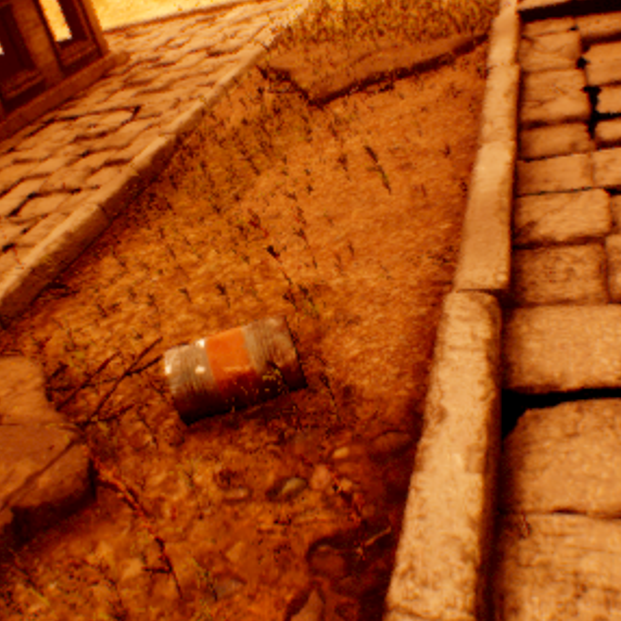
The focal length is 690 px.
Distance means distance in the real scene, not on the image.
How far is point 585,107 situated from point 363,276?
3.21 metres

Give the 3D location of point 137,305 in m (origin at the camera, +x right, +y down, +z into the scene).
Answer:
(-1.77, -0.08, 7.03)

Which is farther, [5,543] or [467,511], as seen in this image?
[5,543]

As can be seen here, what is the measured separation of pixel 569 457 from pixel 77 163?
1032cm

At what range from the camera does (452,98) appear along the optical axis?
970cm

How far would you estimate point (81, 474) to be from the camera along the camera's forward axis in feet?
14.2

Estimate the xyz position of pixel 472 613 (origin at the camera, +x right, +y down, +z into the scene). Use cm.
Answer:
(66, 124, 300)

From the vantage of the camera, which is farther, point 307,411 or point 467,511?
point 307,411

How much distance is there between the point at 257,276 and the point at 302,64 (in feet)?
24.2

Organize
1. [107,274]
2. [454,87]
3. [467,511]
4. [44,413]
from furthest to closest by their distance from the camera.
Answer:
[454,87] > [107,274] > [44,413] > [467,511]

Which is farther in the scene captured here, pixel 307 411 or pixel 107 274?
pixel 107 274

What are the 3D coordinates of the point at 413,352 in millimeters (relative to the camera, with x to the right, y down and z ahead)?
(704, 273, 4891)

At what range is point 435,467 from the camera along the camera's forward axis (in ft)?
11.9

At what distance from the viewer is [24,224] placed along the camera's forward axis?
984 cm

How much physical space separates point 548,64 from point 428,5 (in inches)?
248

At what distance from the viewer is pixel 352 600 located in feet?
11.3

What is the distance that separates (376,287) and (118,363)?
2.31m

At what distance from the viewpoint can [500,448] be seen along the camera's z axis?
392 centimetres

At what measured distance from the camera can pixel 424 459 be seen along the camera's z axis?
3.68m

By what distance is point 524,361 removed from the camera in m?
4.36

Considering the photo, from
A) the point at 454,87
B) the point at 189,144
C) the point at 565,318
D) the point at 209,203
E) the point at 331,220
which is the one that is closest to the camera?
the point at 565,318

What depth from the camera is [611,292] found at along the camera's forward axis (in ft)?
15.5

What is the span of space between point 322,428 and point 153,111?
10.7 meters
